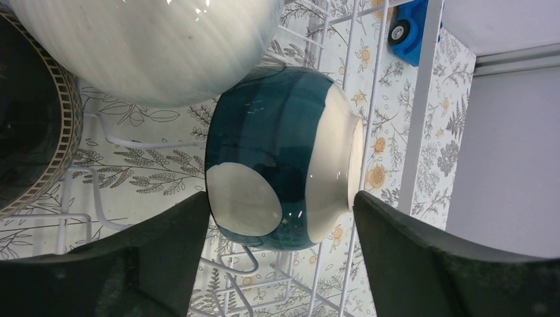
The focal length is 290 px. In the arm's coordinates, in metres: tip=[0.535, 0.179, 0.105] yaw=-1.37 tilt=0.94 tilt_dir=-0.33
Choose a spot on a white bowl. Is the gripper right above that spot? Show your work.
White bowl: at (162, 52)
Where the gripper would land: (281, 196)
Offset right in the image ≈ -0.057 m
Offset up in the image ≈ 0.064 m
Image right, in the arm's axes = (cos(yaw), sin(yaw)) = (cos(-1.37), sin(-1.37)) = (0.199, -0.980)
Image up, in the arm's axes = (-sin(yaw), cos(yaw)) = (0.980, 0.199)
Move = offset right × image right + offset up × image up = -0.057 × (0.199, -0.980) + 0.064 × (0.980, 0.199) = (0.051, 0.069) m
Goal = tip + move = (0.535, 0.179) + (0.051, 0.069) = (0.586, 0.248) m
Length of the move = √(0.051² + 0.069²) = 0.086 m
Lined up (within 0.02 m)? 0.086 ≥ 0.02, so no
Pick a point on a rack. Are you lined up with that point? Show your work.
Rack: at (282, 267)
Where the gripper would land: (281, 196)
Offset right in the image ≈ 0.070 m
Offset up in the image ≈ -0.100 m
Image right, in the arm's axes = (cos(yaw), sin(yaw)) = (cos(-1.37), sin(-1.37)) = (0.199, -0.980)
Image up, in the arm's axes = (-sin(yaw), cos(yaw)) = (0.980, 0.199)
Move = offset right × image right + offset up × image up = 0.070 × (0.199, -0.980) + (-0.100) × (0.980, 0.199) = (-0.084, -0.089) m
Goal = tip + move = (0.535, 0.179) + (-0.084, -0.089) = (0.451, 0.090) m
Length of the move = √((-0.084)² + (-0.089)²) = 0.122 m
Lined up (within 0.02 m)? 0.122 ≥ 0.02, so no
